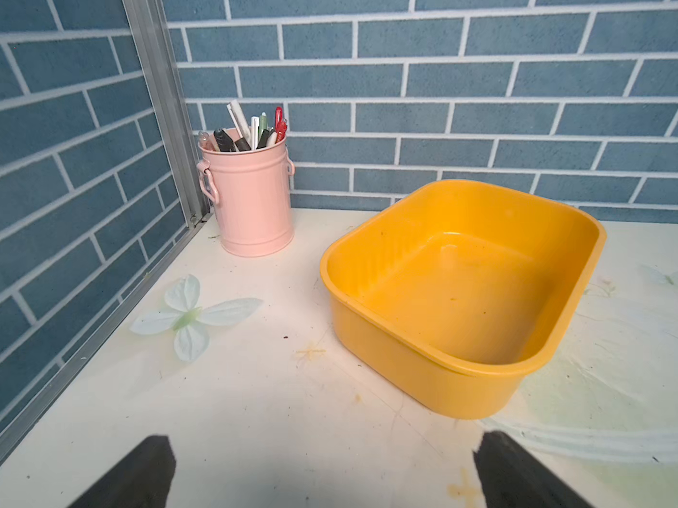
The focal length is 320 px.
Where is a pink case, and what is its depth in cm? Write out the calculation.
Location: (245, 176)
Endpoints: (244, 152), (253, 256)
Apparent size = √((253 - 244)² + (256 - 152)²) = 104 px
Actual size ≈ 11.3 cm
Depth = focal length · actual size / apparent size = 320 · 11.3 / 104 = 34.8 cm
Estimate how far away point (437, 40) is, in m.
0.38
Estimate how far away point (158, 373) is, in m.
0.26
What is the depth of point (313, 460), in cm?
20.4
